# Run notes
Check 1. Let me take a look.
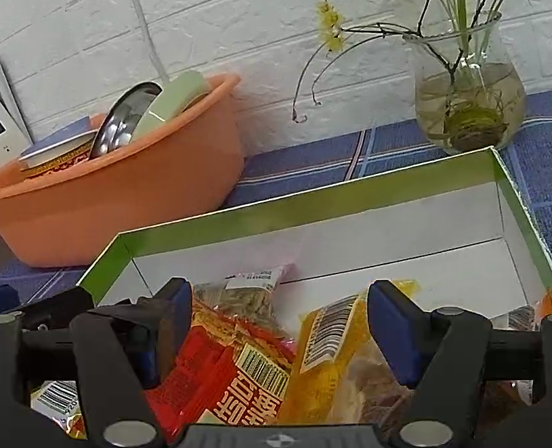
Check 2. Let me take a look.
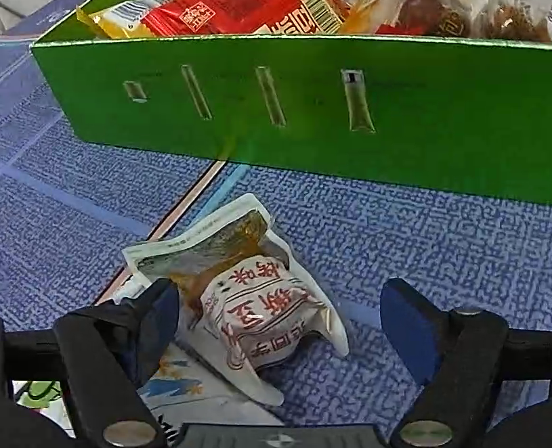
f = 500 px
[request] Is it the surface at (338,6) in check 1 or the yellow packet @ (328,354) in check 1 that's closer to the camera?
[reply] The yellow packet @ (328,354) in check 1.
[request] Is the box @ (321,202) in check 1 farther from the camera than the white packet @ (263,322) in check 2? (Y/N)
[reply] Y.
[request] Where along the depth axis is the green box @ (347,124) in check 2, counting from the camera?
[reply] About 0.190 m.
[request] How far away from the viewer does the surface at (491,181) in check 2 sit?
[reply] About 0.181 m.
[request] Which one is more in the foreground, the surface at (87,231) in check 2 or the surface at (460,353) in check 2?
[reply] The surface at (460,353) in check 2.
